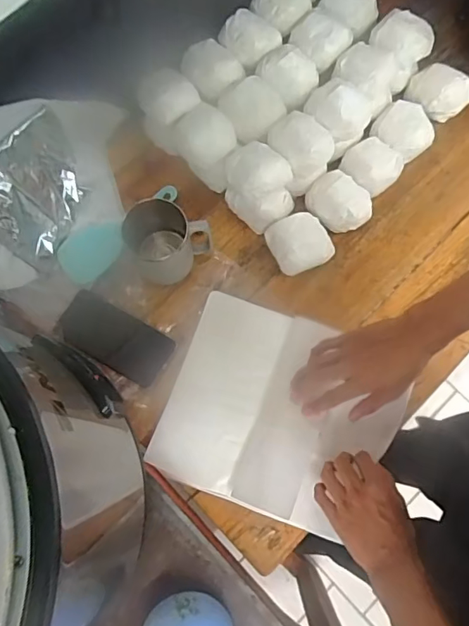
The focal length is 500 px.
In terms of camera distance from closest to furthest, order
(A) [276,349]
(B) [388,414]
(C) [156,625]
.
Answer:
1. (C) [156,625]
2. (B) [388,414]
3. (A) [276,349]

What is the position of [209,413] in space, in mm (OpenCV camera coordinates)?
(-33, 133, 661)

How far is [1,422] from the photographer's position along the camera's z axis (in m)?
0.303

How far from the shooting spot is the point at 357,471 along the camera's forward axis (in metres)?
0.593

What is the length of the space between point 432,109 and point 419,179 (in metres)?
0.109

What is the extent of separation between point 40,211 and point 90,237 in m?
0.072

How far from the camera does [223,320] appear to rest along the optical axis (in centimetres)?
68.6

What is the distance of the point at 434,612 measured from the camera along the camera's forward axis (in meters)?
0.446

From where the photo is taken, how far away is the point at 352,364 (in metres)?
0.582

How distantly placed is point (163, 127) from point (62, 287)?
262 mm

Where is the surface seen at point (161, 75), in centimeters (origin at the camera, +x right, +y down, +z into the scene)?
(-10.0, -32.4, 68.6)

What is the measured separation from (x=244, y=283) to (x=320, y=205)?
15.0cm

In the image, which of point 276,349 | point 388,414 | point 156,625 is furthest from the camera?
point 276,349

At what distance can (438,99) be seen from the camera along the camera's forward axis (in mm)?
732

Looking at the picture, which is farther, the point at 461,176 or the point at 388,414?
the point at 461,176

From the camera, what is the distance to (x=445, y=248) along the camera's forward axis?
2.362ft

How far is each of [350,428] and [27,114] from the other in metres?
0.548

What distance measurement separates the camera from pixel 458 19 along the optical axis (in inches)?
30.13

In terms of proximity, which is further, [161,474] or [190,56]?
[190,56]

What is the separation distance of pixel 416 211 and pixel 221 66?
34.7cm

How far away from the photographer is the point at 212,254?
2.293 feet

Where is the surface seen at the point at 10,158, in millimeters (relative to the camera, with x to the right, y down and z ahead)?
(-270, -186, 605)
